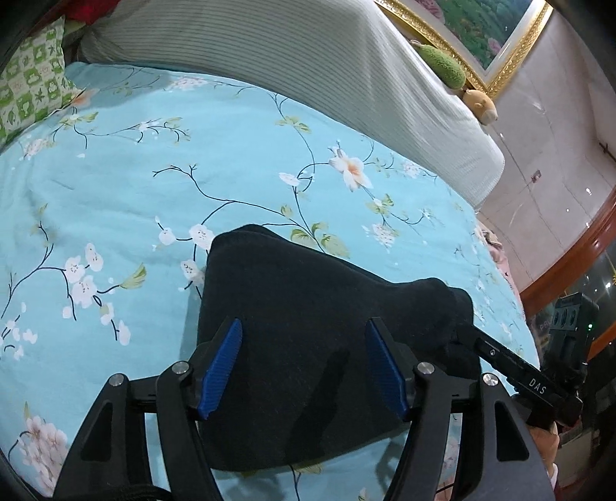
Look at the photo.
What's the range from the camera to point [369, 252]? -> It's about 0.308 meters away.
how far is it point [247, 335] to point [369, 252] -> It's about 0.225 meters.
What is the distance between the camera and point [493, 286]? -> Estimated at 0.459 meters.
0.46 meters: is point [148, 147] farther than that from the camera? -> no
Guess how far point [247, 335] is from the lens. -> About 0.123 meters.
